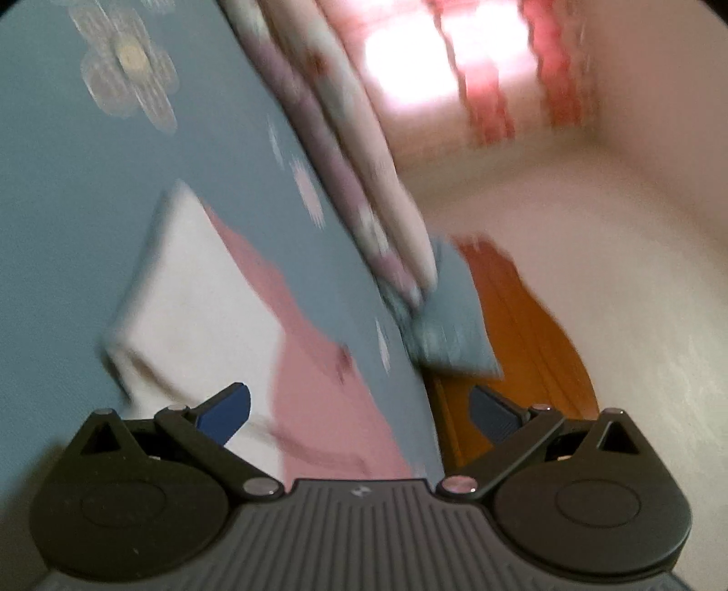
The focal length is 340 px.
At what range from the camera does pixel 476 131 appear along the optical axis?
7.250ft

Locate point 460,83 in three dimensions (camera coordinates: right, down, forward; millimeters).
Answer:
(711, -1583, 1932)

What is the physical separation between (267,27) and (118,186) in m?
0.686

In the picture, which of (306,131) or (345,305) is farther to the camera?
(306,131)

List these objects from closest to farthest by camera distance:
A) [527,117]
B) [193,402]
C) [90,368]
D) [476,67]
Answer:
[90,368] < [193,402] < [476,67] < [527,117]

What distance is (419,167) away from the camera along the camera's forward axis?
242.6 centimetres

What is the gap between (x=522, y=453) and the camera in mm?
75

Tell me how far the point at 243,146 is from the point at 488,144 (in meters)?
2.442

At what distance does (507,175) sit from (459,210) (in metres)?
0.554

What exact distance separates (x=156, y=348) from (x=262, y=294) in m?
0.173

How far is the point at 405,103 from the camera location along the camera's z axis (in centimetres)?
204.3

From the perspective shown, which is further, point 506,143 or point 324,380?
point 506,143

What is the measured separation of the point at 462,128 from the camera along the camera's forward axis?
219.4 centimetres

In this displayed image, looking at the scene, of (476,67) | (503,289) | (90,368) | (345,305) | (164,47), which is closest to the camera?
(90,368)

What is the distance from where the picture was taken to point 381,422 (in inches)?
21.93

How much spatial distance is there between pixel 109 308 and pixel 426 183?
8.738ft

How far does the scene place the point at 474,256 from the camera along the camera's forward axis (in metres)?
1.803

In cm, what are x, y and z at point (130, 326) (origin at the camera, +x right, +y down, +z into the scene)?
(-12.5, 1.0, 15.7)

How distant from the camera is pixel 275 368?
0.311 meters

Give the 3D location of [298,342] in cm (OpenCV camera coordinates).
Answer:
(-7.0, 3.9, 38.6)

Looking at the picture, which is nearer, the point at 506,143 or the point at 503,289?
the point at 503,289

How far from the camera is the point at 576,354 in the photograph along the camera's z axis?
127.2 cm

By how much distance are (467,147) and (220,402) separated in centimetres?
267.9
